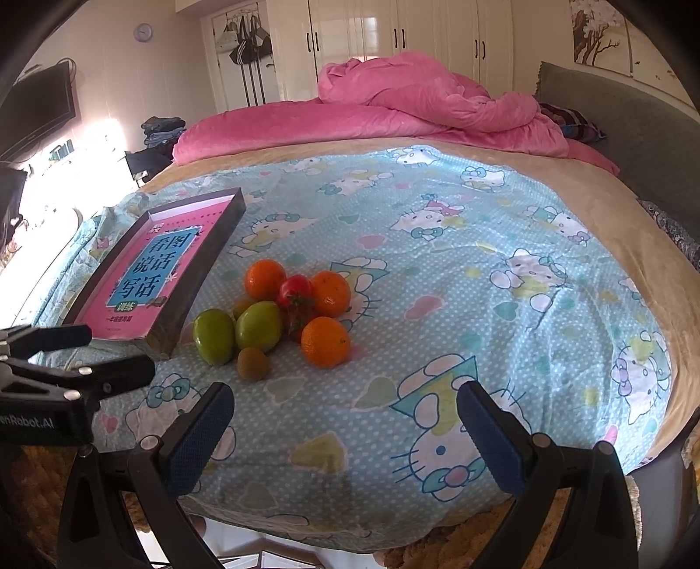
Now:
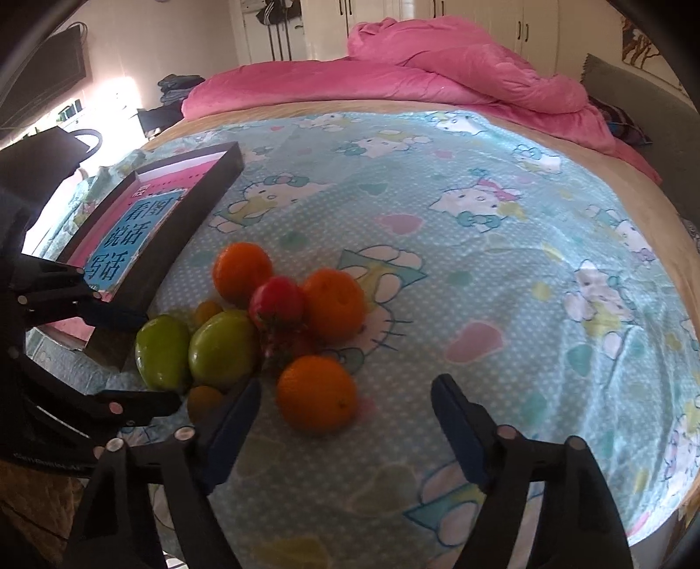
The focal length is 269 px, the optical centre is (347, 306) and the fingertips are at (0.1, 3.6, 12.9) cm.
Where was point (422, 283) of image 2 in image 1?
[386, 277]
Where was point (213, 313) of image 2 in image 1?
[248, 305]
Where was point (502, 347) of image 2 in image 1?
[442, 306]
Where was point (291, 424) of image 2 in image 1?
[311, 363]
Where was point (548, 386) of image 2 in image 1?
[479, 327]
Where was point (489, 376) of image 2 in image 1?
[434, 323]
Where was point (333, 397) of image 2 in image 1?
[338, 339]
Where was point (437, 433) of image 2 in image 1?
[404, 357]
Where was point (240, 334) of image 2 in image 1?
[272, 313]
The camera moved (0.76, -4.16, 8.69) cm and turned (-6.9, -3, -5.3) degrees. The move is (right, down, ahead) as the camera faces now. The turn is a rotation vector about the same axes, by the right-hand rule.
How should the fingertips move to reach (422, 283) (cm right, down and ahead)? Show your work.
Match in image 1: (386, 277)
Lens distortion: small
Without the rotation = (386, 277) rotated by (6.9, 3, 5.3) degrees = (406, 248)
Disparity in y = 248 - 283 = -35 px
Pixels from centre = 248 - 306 = -58 px
Depth = (focal length × move down - pixels from centre × move ahead) / disparity = (269 × (-4.16) - (-58) × 8.69) / (-35) = (-1119.04 - (-504.02)) / (-35) = -615.02 / (-35) = 17.6 cm
Right of the camera ≈ 5.1 cm
Down from the camera ≈ -1.6 cm
From the fingertips = (right, down, depth) - fingertips = (5.1, -1.6, 17.6) - (0.1, 3.6, 12.9) = (5.0, -5.2, 4.7) cm
Between the fingers? no
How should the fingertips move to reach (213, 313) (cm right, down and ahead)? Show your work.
Match in image 1: (248, 305)
Lens distortion: too large to triangulate
Depth ≈ 15.7 cm
Right of the camera ≈ -8.6 cm
Down from the camera ≈ 0.5 cm
From the fingertips = (right, down, depth) - fingertips = (-8.6, 0.5, 15.7) - (0.1, 3.6, 12.9) = (-8.7, -3.1, 2.8) cm
Between the fingers? no
